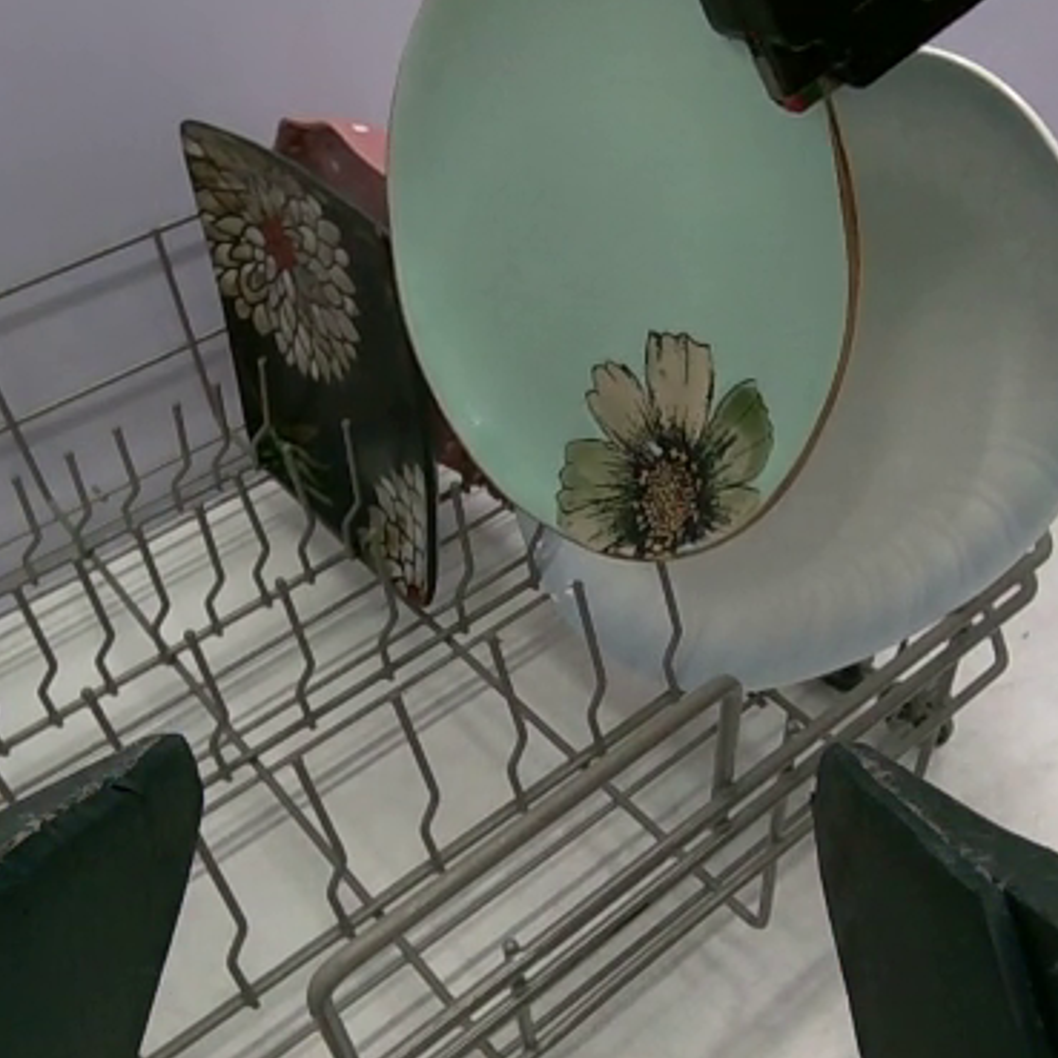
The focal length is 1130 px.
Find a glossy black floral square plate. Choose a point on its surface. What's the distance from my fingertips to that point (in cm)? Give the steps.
Where the fingertips would meet: pixel (499, 765), depth ~ 14.9 cm
Glossy black floral square plate: pixel (328, 382), depth ~ 54.3 cm
Ahead = object depth - fingertip depth = 54.3 - 14.9 = 39.4 cm
Right of the fingertips ~ -9.7 cm
Down from the fingertips ~ -14.0 cm
Distance = sqrt(ahead**2 + right**2 + down**2) = sqrt(39.4**2 + (-9.7)**2 + (-14.0)**2) = 42.9 cm
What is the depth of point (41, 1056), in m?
0.105
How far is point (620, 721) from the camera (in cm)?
52.9
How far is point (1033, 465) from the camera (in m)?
0.339
